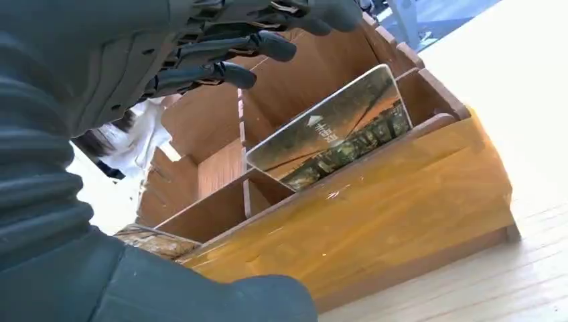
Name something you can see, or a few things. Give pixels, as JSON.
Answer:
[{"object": "card", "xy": [331, 131]}]

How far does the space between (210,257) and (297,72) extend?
0.476 feet

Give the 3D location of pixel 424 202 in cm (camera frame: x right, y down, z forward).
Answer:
(5.7, 1.6, 11.6)

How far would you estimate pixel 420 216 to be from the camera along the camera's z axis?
11.9cm

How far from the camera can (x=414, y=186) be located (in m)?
0.11

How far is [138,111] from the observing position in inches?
34.77

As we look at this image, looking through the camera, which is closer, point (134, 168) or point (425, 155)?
point (425, 155)

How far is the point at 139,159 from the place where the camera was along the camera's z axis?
0.93m

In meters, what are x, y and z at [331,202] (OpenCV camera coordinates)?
(0.020, 0.016, 0.118)

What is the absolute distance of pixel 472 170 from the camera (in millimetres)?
107

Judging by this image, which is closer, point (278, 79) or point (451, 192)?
point (451, 192)

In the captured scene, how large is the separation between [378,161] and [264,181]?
62 millimetres

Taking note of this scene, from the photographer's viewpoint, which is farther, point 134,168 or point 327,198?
point 134,168

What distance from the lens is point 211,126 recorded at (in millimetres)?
269

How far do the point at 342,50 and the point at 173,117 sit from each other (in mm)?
158

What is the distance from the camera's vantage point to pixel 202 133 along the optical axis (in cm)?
27.2

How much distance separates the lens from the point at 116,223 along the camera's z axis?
52.6 cm

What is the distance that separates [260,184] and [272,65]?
0.10 metres
